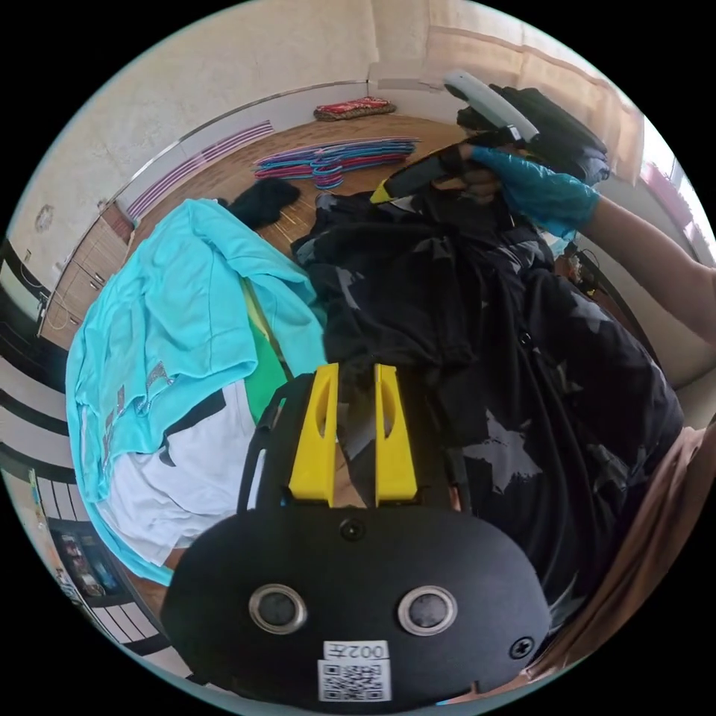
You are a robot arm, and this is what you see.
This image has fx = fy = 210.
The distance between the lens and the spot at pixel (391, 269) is 10.1 inches.
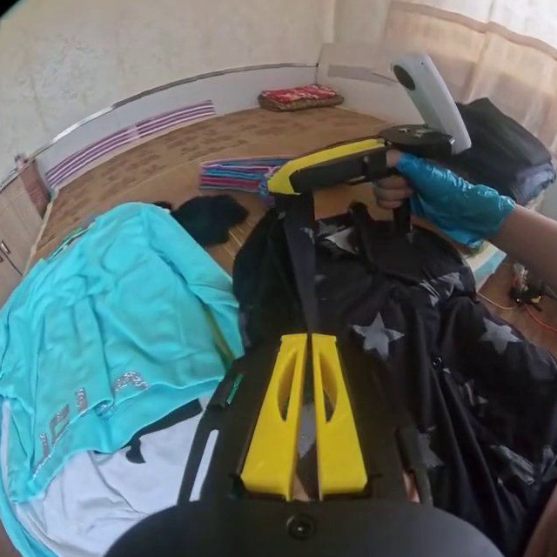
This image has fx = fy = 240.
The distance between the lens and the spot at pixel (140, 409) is 10.4 inches.
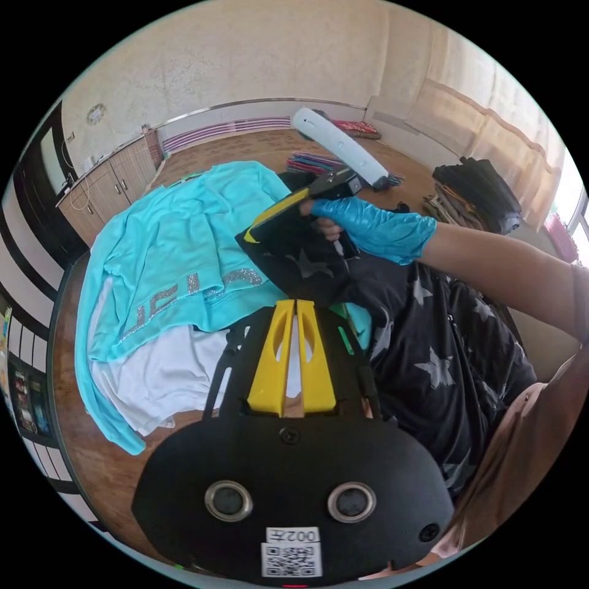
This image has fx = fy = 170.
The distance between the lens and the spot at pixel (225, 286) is 10.5 inches.
